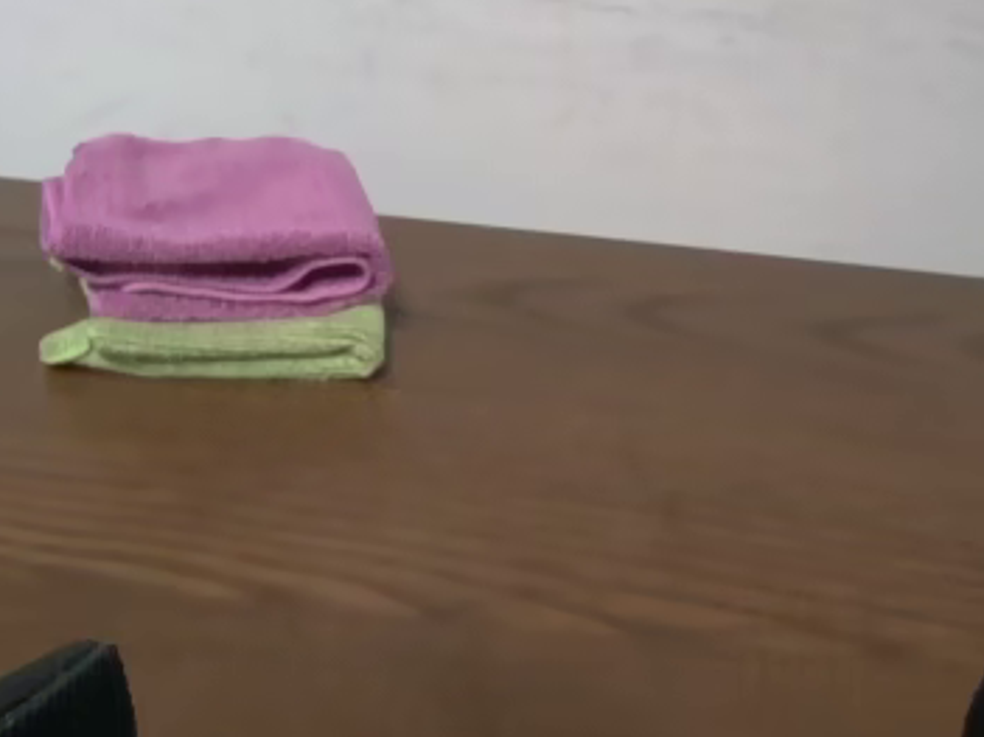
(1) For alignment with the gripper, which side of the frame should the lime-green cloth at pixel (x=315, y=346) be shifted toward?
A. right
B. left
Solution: A
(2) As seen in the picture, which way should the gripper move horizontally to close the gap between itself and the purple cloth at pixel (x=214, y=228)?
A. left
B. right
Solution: A
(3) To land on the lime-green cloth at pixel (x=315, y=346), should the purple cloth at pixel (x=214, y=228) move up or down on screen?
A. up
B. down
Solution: B
